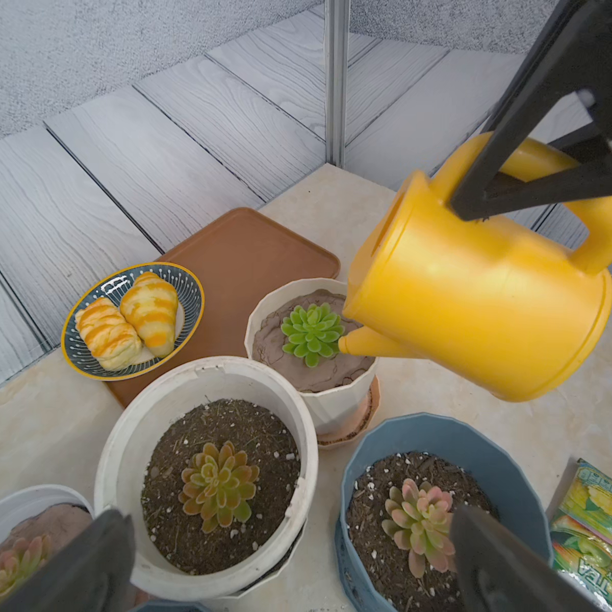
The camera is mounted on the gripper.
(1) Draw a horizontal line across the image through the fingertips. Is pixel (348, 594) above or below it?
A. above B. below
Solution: B. below
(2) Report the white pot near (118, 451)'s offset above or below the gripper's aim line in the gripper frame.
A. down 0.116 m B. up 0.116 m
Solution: A. down 0.116 m
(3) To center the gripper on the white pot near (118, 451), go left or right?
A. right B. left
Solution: B. left
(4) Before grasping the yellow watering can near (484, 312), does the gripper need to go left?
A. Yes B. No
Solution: B. No
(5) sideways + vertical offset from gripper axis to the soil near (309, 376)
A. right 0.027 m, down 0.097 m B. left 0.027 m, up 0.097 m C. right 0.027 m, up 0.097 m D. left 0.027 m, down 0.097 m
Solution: A. right 0.027 m, down 0.097 m
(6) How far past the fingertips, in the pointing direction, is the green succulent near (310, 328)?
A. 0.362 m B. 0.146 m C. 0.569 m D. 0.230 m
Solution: D. 0.230 m
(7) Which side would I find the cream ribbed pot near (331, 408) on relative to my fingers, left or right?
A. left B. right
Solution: B. right
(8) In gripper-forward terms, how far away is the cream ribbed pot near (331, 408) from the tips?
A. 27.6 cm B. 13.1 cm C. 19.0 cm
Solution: C. 19.0 cm
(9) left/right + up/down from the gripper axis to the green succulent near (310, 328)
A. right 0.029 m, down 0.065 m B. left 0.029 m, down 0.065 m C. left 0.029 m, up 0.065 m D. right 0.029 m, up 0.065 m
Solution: A. right 0.029 m, down 0.065 m
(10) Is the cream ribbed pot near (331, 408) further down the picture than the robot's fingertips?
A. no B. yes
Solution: A. no
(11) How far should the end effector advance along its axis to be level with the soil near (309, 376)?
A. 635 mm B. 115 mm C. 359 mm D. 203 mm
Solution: D. 203 mm
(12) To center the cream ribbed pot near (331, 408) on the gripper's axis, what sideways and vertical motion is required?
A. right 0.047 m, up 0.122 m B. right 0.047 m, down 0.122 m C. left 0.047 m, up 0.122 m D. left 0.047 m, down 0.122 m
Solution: B. right 0.047 m, down 0.122 m
